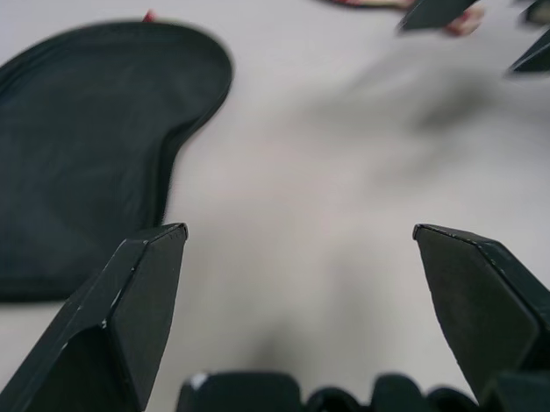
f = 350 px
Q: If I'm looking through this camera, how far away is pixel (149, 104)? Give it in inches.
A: 9 inches
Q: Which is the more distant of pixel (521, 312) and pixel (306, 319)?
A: Pixel (306, 319)
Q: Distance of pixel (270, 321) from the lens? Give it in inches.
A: 6 inches
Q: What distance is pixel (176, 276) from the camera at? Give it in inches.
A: 4 inches
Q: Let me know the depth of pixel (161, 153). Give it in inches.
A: 8 inches
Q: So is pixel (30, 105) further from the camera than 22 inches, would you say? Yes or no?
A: No
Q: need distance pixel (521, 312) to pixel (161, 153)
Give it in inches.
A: 7 inches
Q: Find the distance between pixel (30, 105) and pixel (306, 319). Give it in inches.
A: 9 inches
